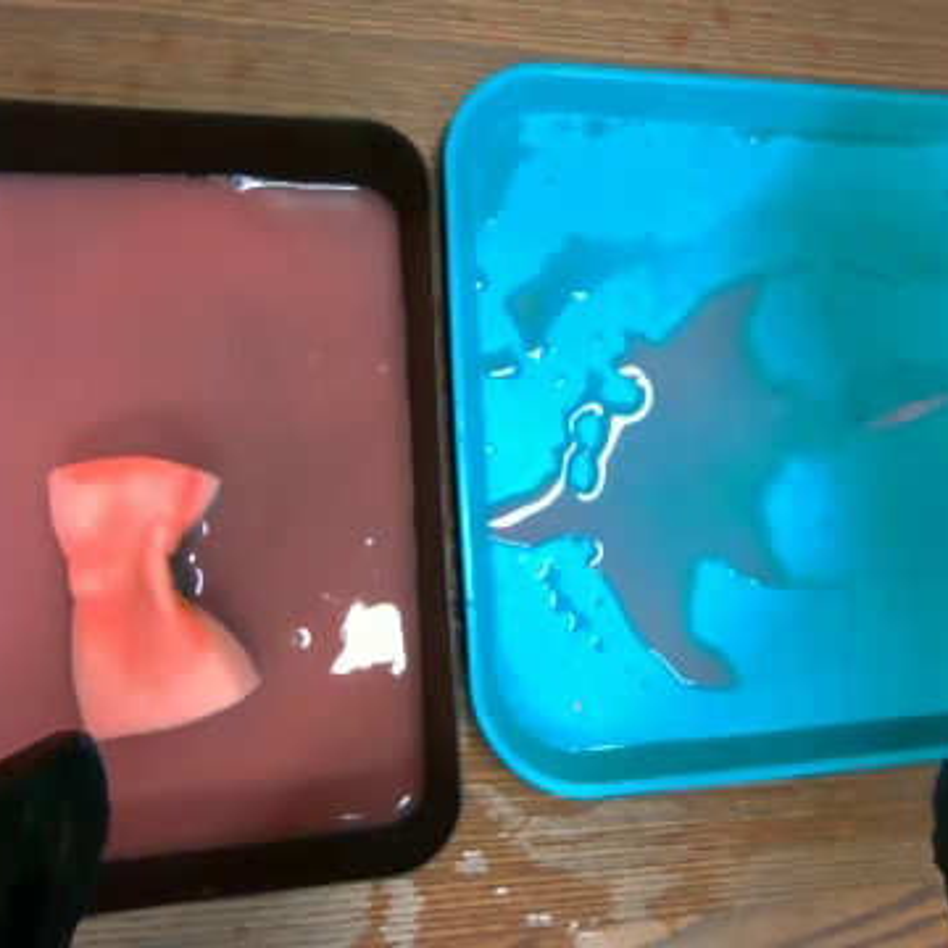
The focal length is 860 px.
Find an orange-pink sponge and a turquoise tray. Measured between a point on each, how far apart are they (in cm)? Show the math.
Orange-pink sponge: pixel (151, 628), depth ≈ 28.4 cm
Turquoise tray: pixel (865, 606), depth ≈ 37.6 cm
Offset in the image plane ≈ 27.4 cm
Depth offset = 37.6 - 28.4 = 9.2 cm
Distance = √(offset in the image plane² + depth offset²) = √(27.4² + 9.2²) = 28.9 cm
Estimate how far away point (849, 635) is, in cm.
37.2
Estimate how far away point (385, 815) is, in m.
0.32
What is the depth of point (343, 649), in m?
0.32
